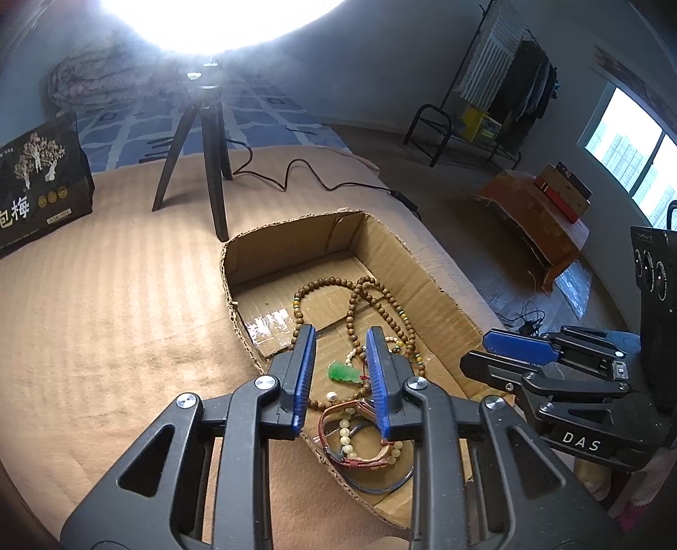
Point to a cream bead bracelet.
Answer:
(345, 432)

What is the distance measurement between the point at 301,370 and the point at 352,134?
173.1cm

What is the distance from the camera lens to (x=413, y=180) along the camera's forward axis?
1343mm

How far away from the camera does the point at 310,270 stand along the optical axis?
279 millimetres

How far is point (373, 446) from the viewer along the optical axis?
0.18 metres

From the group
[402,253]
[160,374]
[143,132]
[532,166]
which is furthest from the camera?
[532,166]

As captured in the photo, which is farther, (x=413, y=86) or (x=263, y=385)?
(x=413, y=86)

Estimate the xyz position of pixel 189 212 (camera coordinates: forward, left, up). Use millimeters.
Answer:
(295, 195, 71)

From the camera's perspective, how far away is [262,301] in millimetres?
238

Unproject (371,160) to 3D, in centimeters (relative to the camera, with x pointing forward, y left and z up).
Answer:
(136.4, -17.8, 59.3)

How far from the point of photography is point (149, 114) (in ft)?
1.63

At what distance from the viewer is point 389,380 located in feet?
0.27

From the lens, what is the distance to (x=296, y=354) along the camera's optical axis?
0.324ft

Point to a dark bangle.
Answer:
(381,487)

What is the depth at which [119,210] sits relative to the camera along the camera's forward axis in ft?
0.84

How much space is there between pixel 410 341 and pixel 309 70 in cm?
161.5

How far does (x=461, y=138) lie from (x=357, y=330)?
198.3 centimetres

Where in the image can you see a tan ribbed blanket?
[106, 296]

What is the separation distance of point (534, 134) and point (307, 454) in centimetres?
312.9

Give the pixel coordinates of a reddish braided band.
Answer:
(360, 463)

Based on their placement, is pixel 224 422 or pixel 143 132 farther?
pixel 143 132
